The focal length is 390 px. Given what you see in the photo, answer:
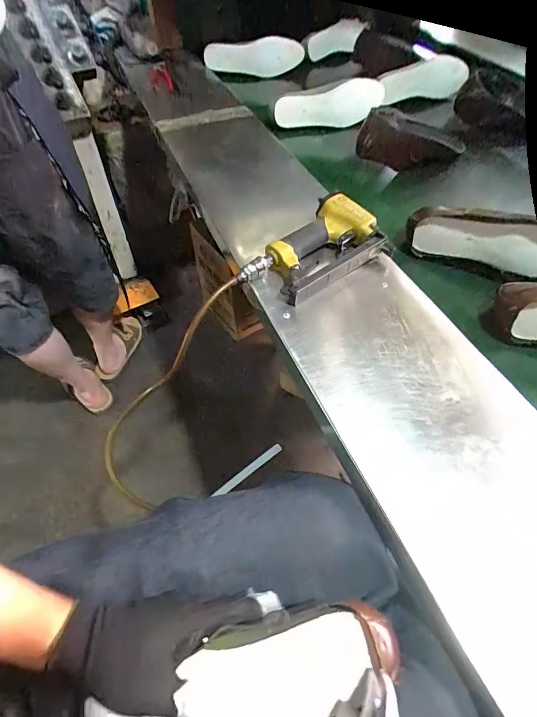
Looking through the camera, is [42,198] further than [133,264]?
No

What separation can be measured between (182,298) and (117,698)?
1292mm

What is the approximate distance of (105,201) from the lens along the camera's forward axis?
1210mm

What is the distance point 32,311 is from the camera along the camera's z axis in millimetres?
894

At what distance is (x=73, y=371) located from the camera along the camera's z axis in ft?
3.51

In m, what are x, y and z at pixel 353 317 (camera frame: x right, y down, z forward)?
(0.115, -0.055, 0.532)

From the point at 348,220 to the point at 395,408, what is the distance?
305 mm

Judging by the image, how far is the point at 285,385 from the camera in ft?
4.23

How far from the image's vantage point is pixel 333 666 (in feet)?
0.98

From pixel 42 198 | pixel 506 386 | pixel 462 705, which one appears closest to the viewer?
pixel 462 705

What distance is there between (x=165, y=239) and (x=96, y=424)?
698mm

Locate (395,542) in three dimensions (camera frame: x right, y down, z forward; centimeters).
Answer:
(13.2, 19.0, 40.7)

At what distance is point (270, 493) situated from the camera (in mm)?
422

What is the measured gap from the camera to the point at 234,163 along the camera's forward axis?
84.3 cm

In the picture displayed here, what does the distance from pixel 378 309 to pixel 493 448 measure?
22.2cm

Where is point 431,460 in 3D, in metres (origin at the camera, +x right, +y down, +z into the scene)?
(0.172, 0.107, 0.415)

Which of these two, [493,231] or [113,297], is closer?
[493,231]

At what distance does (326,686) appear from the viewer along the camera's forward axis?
29.6cm

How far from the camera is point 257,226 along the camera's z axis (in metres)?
1.17

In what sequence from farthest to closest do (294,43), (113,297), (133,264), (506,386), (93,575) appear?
1. (133,264)
2. (294,43)
3. (113,297)
4. (506,386)
5. (93,575)

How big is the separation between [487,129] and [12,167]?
91.8cm

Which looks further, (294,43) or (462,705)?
(294,43)

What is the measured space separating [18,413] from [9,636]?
45.26 inches
